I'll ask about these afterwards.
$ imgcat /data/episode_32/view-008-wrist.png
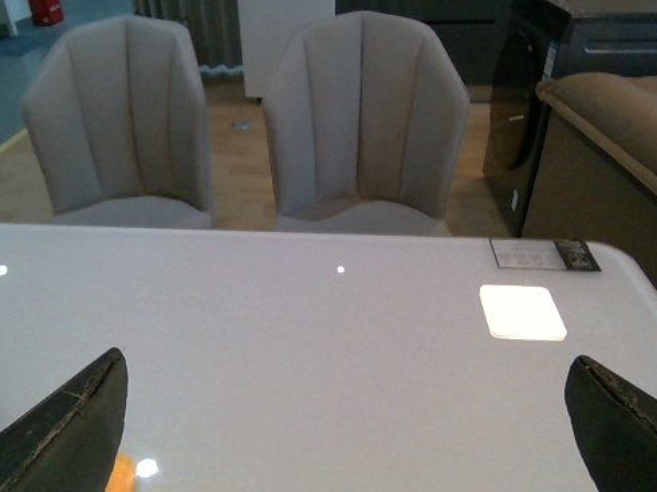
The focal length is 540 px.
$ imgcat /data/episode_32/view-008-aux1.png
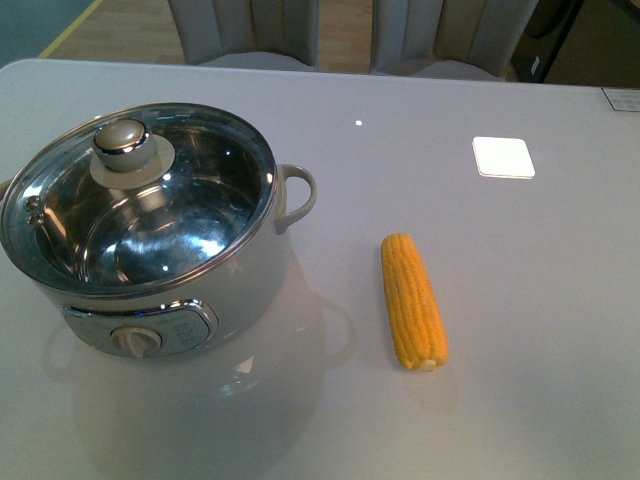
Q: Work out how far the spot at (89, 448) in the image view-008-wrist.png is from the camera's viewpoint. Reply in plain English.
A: The image puts the spot at (89, 448) in the image view-008-wrist.png at a depth of 8.2 centimetres.
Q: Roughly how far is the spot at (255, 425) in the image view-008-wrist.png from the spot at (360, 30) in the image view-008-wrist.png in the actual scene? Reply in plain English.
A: Going straight from the spot at (255, 425) in the image view-008-wrist.png to the spot at (360, 30) in the image view-008-wrist.png covers 89.3 centimetres.
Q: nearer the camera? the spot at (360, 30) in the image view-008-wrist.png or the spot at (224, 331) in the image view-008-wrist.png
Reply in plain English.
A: Checking the spot at (360, 30) in the image view-008-wrist.png against the spot at (224, 331) in the image view-008-wrist.png, the one with less depth is the spot at (224, 331) in the image view-008-wrist.png.
